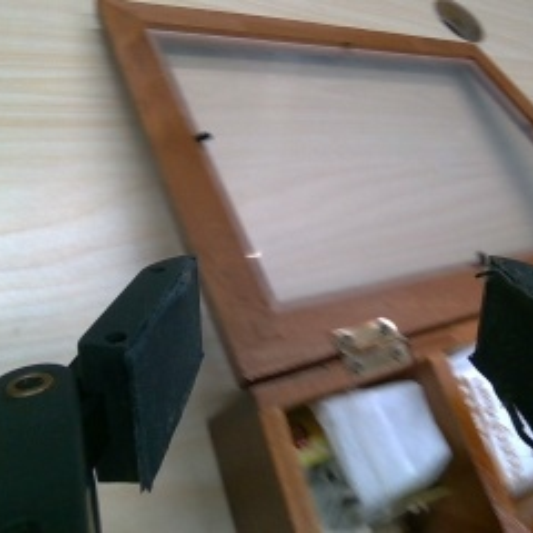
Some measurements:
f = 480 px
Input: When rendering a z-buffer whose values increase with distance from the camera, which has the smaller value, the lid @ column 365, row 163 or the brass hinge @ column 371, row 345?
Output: the brass hinge
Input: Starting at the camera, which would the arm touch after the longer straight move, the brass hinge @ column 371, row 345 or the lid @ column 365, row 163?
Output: the lid
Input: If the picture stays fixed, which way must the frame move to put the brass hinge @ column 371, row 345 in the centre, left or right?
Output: right
